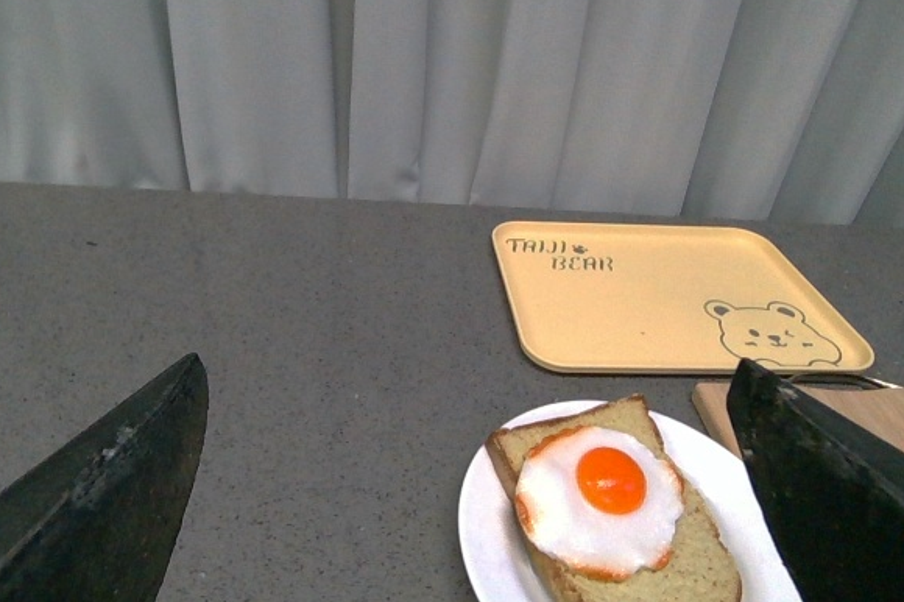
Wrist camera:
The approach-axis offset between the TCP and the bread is eleven centimetres.
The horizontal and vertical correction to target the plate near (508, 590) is five centimetres to the right and twenty-five centimetres down.
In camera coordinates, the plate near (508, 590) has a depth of thirty-three centimetres.
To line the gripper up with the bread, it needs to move fourteen centimetres to the right.
